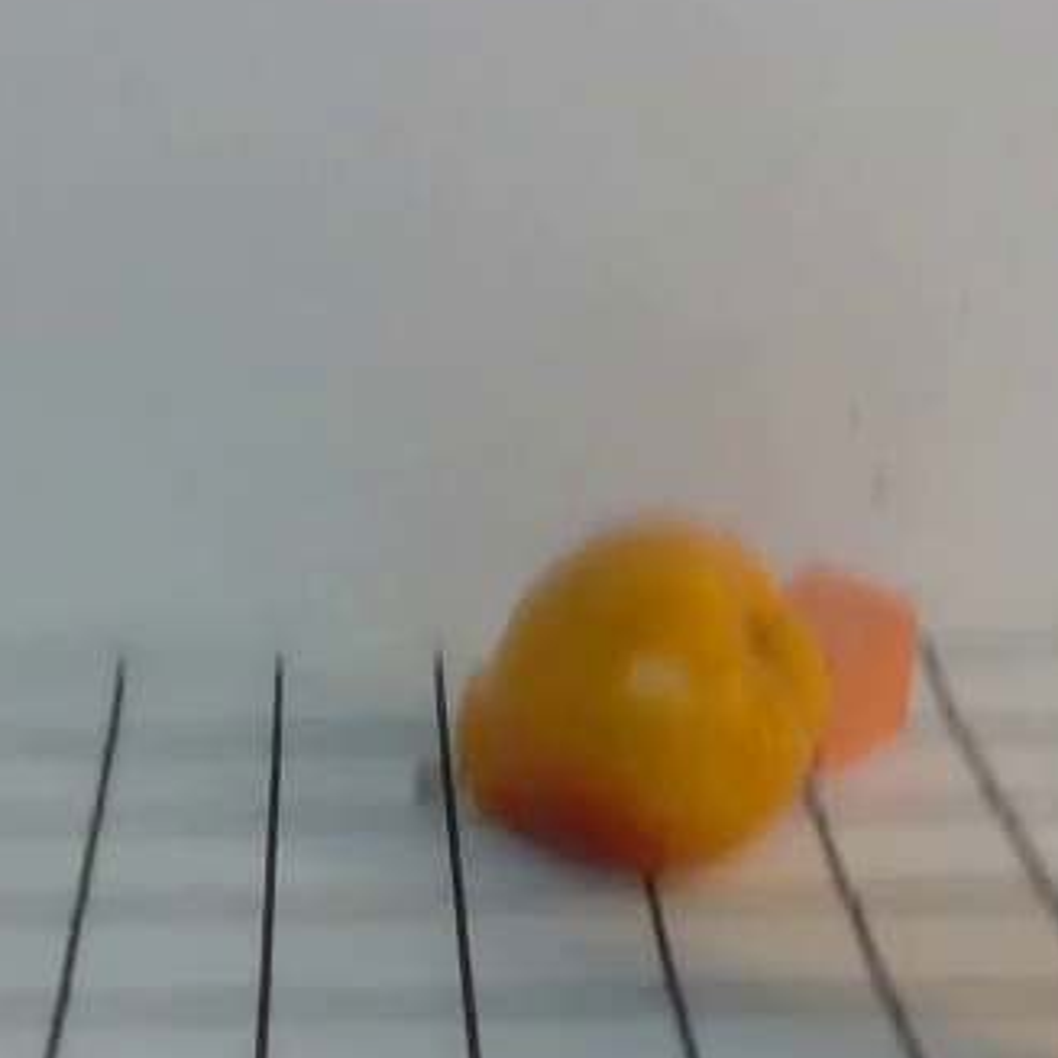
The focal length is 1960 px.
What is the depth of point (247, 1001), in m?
0.46
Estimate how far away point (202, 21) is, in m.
0.51
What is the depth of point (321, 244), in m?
0.54
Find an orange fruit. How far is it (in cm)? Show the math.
Position in the image: (645, 713)
Edges: (563, 848), (751, 553)
Span in pixels = sqrt((751 - 563)^2 + (848 - 553)^2) = 350 px
True span: about 8.6 cm
Distance = focal length * true span / span in pixels = 1960 * 8.6 / 350 = 48.2 cm
